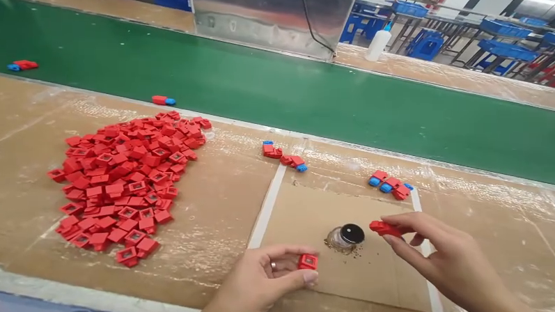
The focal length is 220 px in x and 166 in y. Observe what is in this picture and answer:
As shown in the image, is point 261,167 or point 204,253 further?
point 261,167

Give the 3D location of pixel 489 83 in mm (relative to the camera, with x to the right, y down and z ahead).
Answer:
(1073, -485, 1012)

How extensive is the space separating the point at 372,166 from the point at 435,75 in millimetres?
904

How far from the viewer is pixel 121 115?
517 millimetres

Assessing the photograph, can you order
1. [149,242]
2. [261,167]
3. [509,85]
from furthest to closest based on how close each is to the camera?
[509,85] → [261,167] → [149,242]

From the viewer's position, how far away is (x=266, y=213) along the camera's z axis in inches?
14.52

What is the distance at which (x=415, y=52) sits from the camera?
3070 millimetres

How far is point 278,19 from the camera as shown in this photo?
2.720ft

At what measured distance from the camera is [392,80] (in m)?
0.867

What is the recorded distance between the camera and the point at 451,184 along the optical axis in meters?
0.469

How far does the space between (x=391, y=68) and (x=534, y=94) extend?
2.564 ft

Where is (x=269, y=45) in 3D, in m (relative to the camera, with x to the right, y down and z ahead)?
(-0.031, -0.616, 0.896)

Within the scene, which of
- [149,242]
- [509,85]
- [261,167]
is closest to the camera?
[149,242]

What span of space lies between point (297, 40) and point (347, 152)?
0.721 meters

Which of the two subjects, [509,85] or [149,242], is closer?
[149,242]

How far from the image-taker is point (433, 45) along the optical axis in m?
3.216

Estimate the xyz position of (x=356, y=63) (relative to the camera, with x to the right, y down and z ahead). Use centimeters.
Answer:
(35.6, -54.8, 93.7)

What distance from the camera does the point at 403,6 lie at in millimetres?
2476

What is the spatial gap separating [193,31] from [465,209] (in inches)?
48.05

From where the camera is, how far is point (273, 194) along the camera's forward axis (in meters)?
0.395

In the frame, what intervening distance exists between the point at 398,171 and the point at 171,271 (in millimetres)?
461

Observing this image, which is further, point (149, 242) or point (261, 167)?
point (261, 167)

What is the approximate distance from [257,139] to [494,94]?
3.936 feet
